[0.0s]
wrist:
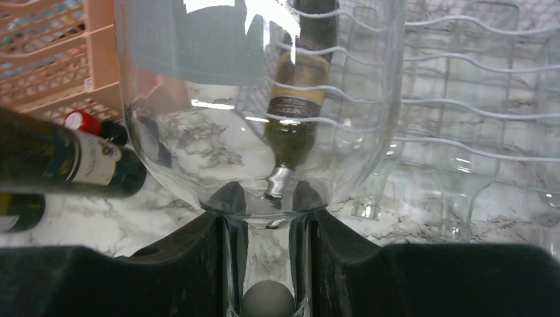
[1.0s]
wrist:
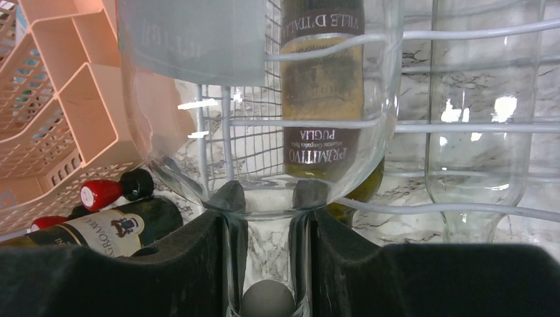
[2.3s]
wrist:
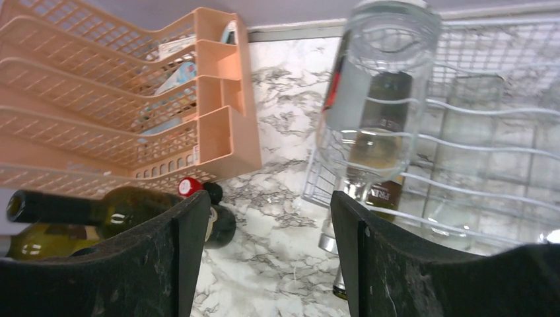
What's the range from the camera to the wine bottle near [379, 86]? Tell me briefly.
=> Roughly 24.9 centimeters from the viewpoint.
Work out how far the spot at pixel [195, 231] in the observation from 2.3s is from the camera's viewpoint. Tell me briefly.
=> 12.2 centimeters or so.
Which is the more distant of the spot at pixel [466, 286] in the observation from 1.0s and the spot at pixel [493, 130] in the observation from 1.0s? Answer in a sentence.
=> The spot at pixel [493, 130] in the observation from 1.0s, it's more distant.
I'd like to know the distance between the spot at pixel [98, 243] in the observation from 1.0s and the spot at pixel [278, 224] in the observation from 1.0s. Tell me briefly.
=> Around 23.3 centimeters, point to point.
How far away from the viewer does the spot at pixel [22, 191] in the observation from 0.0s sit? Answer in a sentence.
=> The spot at pixel [22, 191] in the observation from 0.0s sits about 27.1 centimeters away.
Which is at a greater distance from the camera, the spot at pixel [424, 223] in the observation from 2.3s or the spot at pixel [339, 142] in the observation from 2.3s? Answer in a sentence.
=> The spot at pixel [424, 223] in the observation from 2.3s is the farther one.
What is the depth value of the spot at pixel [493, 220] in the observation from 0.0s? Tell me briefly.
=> Somewhere near 32.6 centimeters.
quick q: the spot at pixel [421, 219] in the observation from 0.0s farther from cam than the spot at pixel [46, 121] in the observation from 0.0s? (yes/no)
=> yes
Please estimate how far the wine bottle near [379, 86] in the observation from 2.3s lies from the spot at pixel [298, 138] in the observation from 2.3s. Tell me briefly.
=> Around 23.9 centimeters.
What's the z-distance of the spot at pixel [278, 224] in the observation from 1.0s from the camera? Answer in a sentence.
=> It's 11.2 centimeters away.
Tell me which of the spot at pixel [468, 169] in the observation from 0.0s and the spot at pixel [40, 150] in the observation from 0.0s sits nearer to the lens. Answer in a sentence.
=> The spot at pixel [40, 150] in the observation from 0.0s sits closer.
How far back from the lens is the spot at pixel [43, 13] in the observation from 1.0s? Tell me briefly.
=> Roughly 31.3 centimeters.
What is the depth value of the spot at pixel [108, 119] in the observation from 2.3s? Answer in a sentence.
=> It's roughly 56.6 centimeters from the lens.
